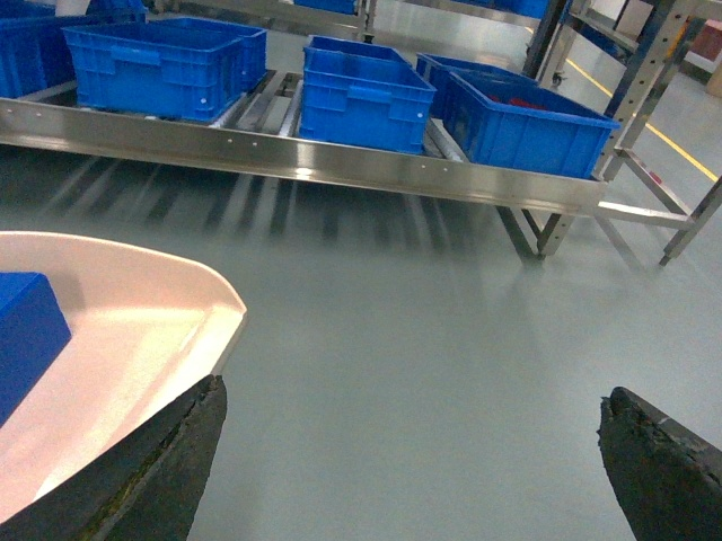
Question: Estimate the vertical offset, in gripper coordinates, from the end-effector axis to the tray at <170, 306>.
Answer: Down: 8.3 cm.

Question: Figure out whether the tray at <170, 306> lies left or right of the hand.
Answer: left

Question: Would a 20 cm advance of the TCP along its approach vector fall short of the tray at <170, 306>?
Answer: No.

